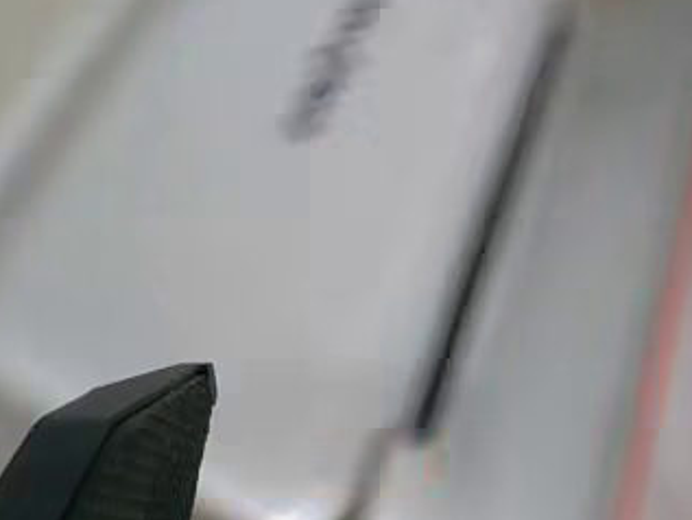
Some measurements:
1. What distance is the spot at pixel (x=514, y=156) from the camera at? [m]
Approximately 0.223 meters
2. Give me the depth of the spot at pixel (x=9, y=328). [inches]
Approximately 5.7 inches
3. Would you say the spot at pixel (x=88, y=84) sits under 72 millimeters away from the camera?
Nope
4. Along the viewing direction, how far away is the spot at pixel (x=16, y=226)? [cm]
Approximately 14.9 centimeters
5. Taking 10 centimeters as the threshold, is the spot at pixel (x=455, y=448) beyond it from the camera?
Yep
